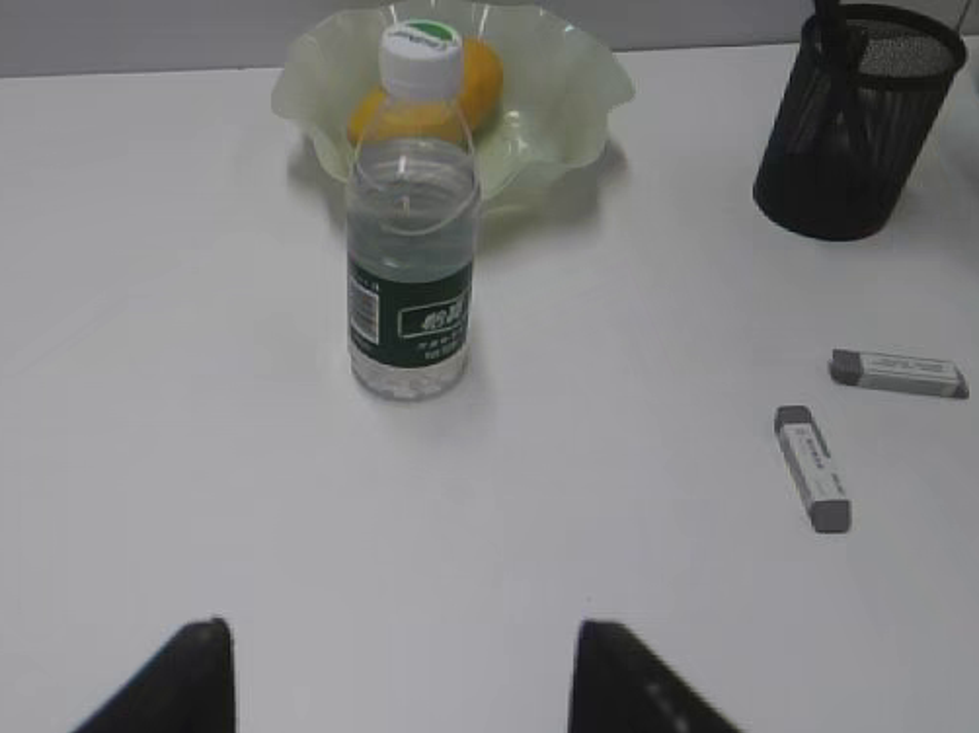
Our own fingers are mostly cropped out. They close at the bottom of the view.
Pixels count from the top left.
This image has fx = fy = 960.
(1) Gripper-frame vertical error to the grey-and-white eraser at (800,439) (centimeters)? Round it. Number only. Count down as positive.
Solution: 9
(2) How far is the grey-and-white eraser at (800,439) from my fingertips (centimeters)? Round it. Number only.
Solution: 38
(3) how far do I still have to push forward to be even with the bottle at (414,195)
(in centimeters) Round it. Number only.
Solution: 31
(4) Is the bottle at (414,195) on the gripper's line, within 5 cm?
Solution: yes
